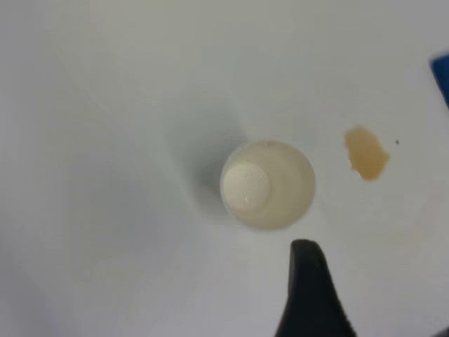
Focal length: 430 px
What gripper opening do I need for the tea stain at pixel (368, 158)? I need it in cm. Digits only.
4.6
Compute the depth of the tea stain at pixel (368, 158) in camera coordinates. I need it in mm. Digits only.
542
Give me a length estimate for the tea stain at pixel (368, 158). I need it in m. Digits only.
0.068
